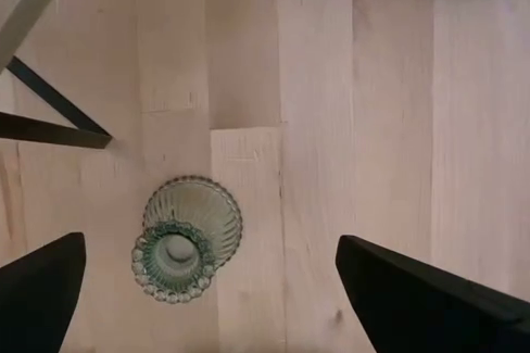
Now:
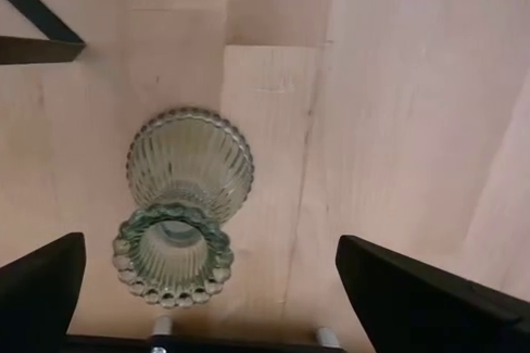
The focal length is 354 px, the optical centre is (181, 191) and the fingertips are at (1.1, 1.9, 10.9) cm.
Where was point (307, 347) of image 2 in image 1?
out of view
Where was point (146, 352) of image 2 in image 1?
out of view
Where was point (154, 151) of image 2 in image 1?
[162, 205]
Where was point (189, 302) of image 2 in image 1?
[187, 297]
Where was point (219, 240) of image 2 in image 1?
[208, 250]
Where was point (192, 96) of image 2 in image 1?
[190, 167]
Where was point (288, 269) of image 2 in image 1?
[283, 308]
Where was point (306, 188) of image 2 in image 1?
[287, 234]
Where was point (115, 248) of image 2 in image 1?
[133, 256]
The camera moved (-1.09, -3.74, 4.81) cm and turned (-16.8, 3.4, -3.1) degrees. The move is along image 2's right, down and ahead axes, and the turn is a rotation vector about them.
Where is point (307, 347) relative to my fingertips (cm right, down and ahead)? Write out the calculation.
In image 1: out of view, so can't triangulate
Depth by eye ≈ 21.0 cm
Right of the camera = (x - centre x) * depth / focal length = (307 - 181) * 21.0 / 354 = 7.5 cm
Down from the camera = (y - centre y) * depth / focal length = (347 - 191) * 21.0 / 354 = 9.3 cm
From the fingertips = (right, down, depth) - fingertips = (7.5, 9.3, 21.0) - (1.1, 1.9, 10.9) = (6.4, 7.4, 10.1) cm
Between the fingers? no
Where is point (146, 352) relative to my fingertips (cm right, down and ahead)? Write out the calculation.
In image 1: out of view, so can't triangulate
Depth by eye ≈ 21.5 cm
Right of the camera = (x - centre x) * depth / focal length = (146 - 181) * 21.5 / 354 = -2.1 cm
Down from the camera = (y - centre y) * depth / focal length = (352 - 191) * 21.5 / 354 = 9.8 cm
From the fingertips = (right, down, depth) - fingertips = (-2.1, 9.8, 21.5) - (1.1, 1.9, 10.9) = (-3.2, 7.9, 10.6) cm
Between the fingers? no
